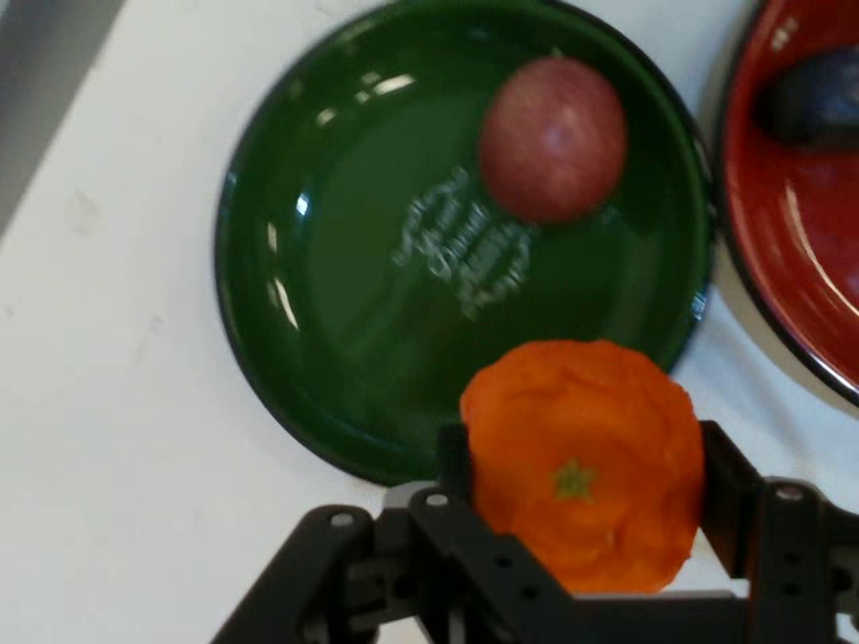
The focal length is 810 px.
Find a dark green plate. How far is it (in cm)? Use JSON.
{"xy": [334, 295], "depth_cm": 39.5}
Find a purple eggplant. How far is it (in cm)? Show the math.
Pixel: (812, 97)
Edges: (806, 58), (806, 148)
Span in pixels = 148 - 58 = 90 px
Actual span: about 3.4 cm
Depth = focal length * actual span / span in pixels = 810 * 3.4 / 90 = 30.6 cm
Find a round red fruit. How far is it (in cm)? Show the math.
Pixel: (552, 140)
Edges: (552, 57), (552, 222)
Span in pixels = 222 - 57 = 165 px
Actual span: about 6.6 cm
Depth = focal length * actual span / span in pixels = 810 * 6.6 / 165 = 32.4 cm
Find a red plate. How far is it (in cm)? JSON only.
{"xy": [807, 270], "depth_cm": 33.6}
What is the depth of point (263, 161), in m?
0.384
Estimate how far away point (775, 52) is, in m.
0.326
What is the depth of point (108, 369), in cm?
43.3
